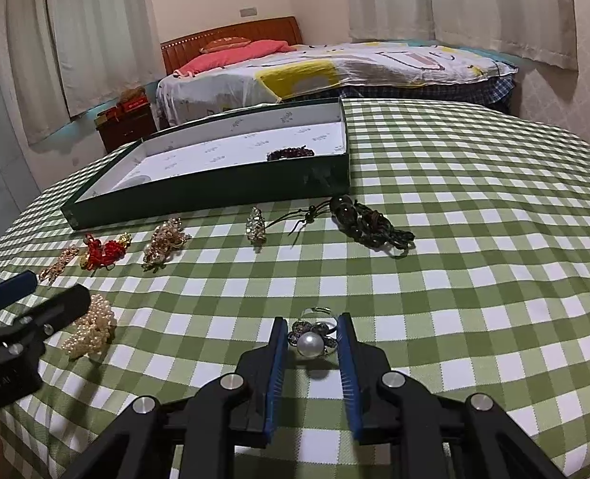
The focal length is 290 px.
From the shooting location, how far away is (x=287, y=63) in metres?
0.709

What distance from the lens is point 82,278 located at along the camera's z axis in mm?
206

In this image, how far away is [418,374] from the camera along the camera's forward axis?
0.350ft

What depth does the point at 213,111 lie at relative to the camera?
3.014ft

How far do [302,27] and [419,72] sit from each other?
2289 millimetres

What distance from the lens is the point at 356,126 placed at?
0.362 meters

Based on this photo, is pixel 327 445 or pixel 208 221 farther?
pixel 208 221

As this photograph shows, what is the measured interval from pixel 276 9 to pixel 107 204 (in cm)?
307.4

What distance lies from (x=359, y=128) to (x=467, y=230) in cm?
23.1

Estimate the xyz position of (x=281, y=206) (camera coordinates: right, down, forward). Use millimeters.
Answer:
(-11, -26, 230)

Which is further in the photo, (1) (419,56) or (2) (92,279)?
(1) (419,56)

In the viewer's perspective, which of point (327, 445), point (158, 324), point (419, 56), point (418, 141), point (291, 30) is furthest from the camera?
point (291, 30)

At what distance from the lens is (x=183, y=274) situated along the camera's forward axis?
0.185m

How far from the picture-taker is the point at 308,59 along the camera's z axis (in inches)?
29.61

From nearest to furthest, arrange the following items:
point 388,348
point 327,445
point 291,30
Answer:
1. point 327,445
2. point 388,348
3. point 291,30

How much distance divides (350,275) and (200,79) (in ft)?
3.658

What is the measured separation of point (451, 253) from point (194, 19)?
2.903m

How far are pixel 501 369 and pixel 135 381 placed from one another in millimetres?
179

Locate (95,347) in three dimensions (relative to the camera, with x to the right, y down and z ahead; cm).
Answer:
(-12.2, 6.3, 13.7)

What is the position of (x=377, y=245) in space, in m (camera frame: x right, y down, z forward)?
(0.051, 0.003, 0.175)

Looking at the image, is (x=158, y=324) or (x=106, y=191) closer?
(x=158, y=324)

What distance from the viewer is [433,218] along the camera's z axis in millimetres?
187

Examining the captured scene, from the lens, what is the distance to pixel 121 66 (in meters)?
1.791
